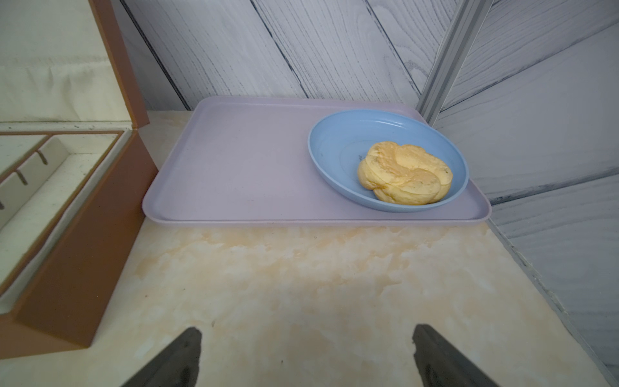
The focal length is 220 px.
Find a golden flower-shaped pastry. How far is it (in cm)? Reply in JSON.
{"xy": [407, 176], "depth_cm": 21.9}
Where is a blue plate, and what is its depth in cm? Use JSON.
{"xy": [342, 137], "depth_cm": 30.9}
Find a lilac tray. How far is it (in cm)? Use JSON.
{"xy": [239, 175], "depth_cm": 25.4}
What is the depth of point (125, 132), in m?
0.201
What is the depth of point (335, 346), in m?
0.156
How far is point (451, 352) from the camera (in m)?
0.075
